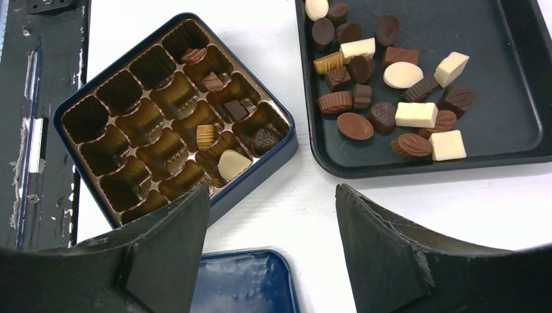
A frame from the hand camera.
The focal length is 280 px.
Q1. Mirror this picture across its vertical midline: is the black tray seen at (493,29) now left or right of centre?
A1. left

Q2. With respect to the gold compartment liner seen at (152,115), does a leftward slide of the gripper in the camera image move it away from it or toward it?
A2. toward it

